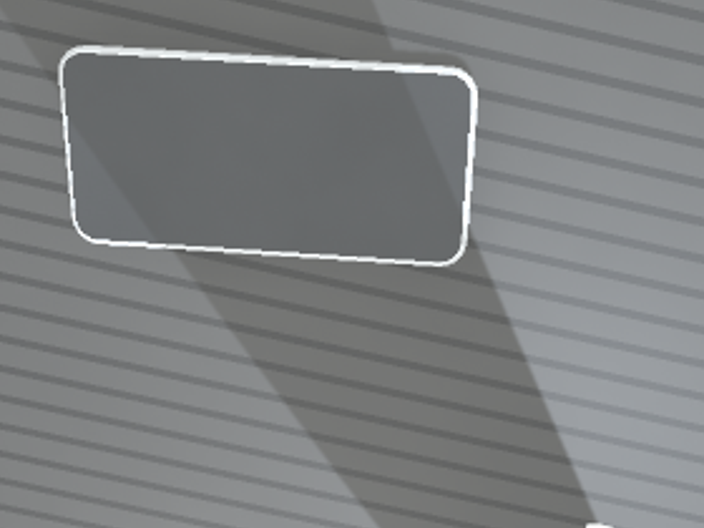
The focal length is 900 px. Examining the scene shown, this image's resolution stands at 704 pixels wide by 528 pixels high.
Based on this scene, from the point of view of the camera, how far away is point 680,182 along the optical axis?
1.055 ft

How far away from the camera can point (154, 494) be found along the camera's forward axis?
0.388 metres

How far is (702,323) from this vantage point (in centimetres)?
33.6

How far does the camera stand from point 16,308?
36.9 centimetres

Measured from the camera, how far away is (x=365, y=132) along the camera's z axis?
1.057 feet

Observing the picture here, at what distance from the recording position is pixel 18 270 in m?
0.364

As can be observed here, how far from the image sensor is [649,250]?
0.330 metres

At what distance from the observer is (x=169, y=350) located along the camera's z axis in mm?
366
